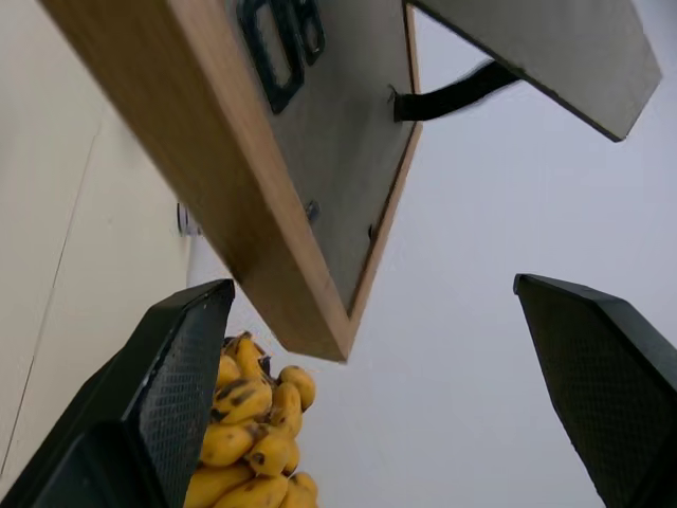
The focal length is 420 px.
- Depth to point (140, 108), please. [inches] Return JSON.
- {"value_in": 2.8}
- What's the distance to point (139, 105) from the camera position, in inches? Return JSON.
- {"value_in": 2.8}
- Can you tell me whether point (331, 184) or point (580, 440) is closer to the camera? Return JSON.
- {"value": "point (580, 440)"}
- how far apart point (139, 105) and point (580, 440)
[inches] Return JSON.
- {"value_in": 4.2}
- Tell me the distance from the viewpoint to point (188, 139). [inches] Return JSON.
- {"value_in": 2.9}
- At what distance from the camera does point (262, 192) appear, in inches? Return JSON.
- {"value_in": 3.1}
